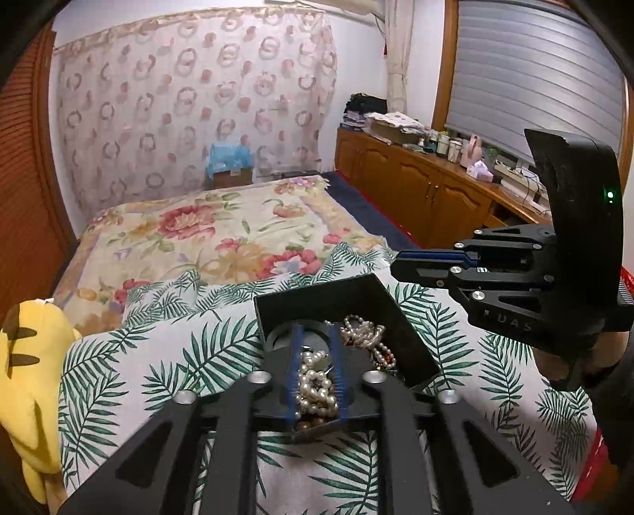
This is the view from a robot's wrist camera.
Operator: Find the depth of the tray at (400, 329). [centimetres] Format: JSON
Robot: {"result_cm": 22.0}
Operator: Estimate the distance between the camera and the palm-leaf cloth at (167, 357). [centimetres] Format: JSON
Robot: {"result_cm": 21.0}
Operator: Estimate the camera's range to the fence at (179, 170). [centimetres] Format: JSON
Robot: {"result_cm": null}
